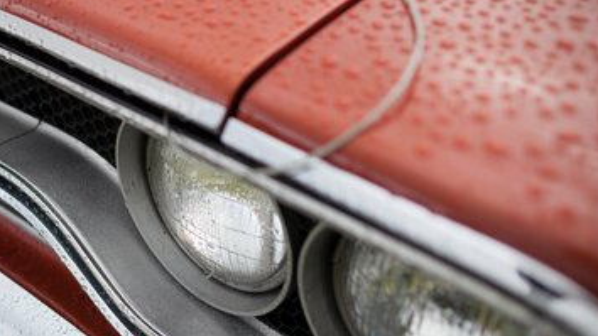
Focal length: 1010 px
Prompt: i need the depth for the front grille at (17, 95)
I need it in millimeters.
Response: That's 805 millimeters.

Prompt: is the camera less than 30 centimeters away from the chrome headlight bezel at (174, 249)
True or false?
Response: false

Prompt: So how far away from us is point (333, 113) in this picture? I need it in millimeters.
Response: It's 525 millimeters away.

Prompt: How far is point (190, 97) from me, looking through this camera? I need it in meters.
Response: 0.558 meters from the camera.

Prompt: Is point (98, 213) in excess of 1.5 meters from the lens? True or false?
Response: false

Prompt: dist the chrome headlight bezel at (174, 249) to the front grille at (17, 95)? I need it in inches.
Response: Somewhere around 8.0 inches.

